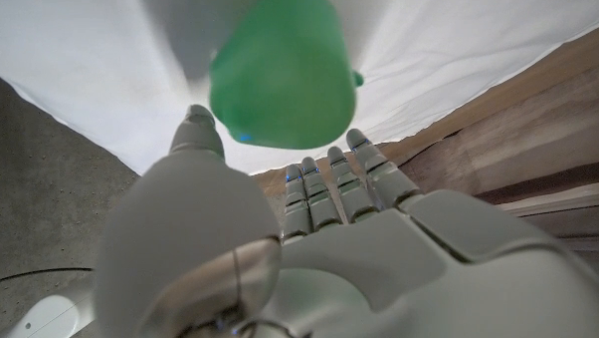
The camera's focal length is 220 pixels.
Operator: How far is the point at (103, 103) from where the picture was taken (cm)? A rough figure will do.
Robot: Around 14 centimetres.
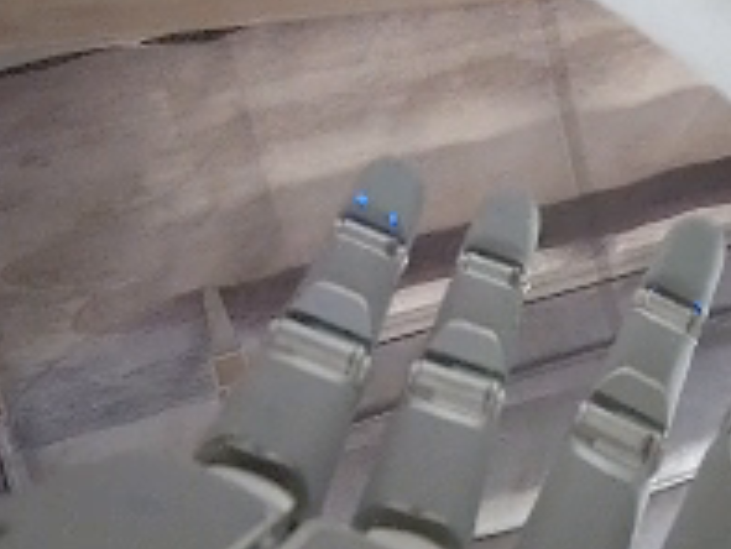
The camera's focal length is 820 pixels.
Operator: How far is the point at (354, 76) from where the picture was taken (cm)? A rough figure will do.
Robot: Around 68 centimetres.
